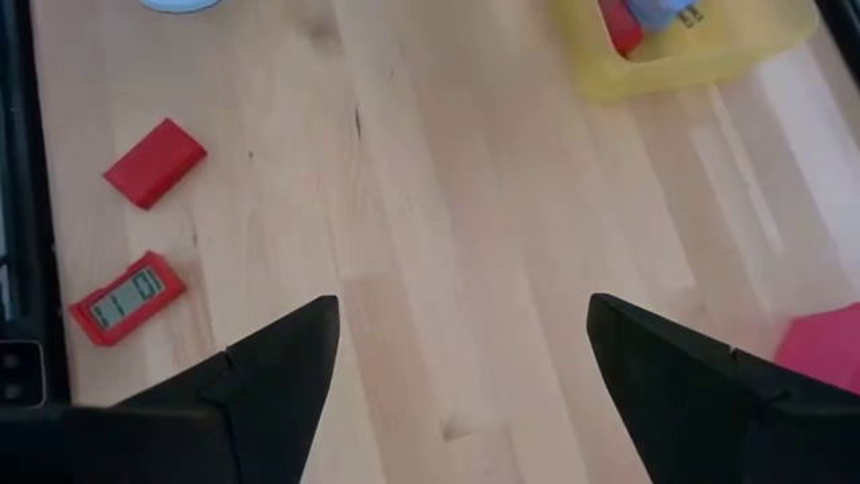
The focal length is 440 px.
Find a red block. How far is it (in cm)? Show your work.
Pixel: (165, 153)
Endpoints: (123, 193), (187, 133)
Span in pixels = √((187 − 123)² + (193 − 133)²) = 88 px
True span ≈ 6.1 cm
Depth = focal length × true span ÷ span in pixels = 440 × 6.1 ÷ 88 = 30.5 cm
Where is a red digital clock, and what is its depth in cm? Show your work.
Pixel: (117, 308)
Endpoints: (114, 280), (143, 321)
Span in pixels = √((143 − 114)² + (321 − 280)²) = 50 px
True span ≈ 3.6 cm
Depth = focal length × true span ÷ span in pixels = 440 × 3.6 ÷ 50 = 31.7 cm
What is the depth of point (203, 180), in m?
0.333
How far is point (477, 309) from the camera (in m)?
0.334
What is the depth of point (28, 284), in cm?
30.1
